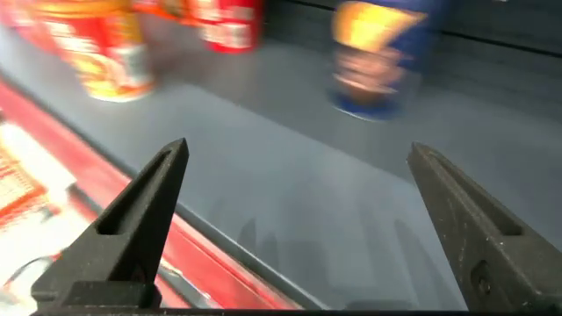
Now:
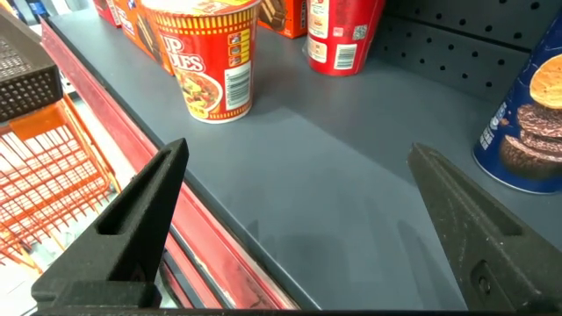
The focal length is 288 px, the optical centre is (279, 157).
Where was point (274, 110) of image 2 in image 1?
[178, 86]
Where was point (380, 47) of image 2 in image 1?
[274, 28]
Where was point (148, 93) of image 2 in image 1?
[58, 84]
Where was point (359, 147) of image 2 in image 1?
[250, 106]
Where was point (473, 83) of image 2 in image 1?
hidden
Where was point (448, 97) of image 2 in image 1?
[325, 62]
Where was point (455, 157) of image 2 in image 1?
[326, 105]
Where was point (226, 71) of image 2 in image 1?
[122, 52]
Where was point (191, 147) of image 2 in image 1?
[102, 124]
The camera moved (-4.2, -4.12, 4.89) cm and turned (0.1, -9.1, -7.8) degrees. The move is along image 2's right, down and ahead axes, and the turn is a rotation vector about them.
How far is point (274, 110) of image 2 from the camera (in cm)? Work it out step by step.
Same point in image 1: (178, 86)
Lens distortion: small
Corrected for the turn = (178, 86) rotated by (-0.1, 9.1, 7.8) degrees = (237, 80)
Disparity in x = 237 - 274 = -37 px
Pixels from centre = 237 - 279 = -42 px
Depth = (focal length * move right - pixels from centre * move ahead) / disparity = (288 * (-4.2) - (-42) * 4.89) / (-37) = (-1209.6 - (-205.38)) / (-37) = -1004.22 / (-37) = 27.1 cm
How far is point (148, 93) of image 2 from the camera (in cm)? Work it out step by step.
Same point in image 1: (58, 84)
Lens distortion: small
Corrected for the turn = (58, 84) rotated by (-0.1, 9.1, 7.8) degrees = (134, 68)
Disparity in y = 68 - 93 = -25 px
Pixels from centre = 68 - 157 = -89 px
Depth = (focal length * move down - pixels from centre * move ahead) / disparity = (288 * (-4.12) - (-89) * 4.89) / (-25) = (-1186.56 - (-435.21)) / (-25) = -751.35 / (-25) = 30.1 cm
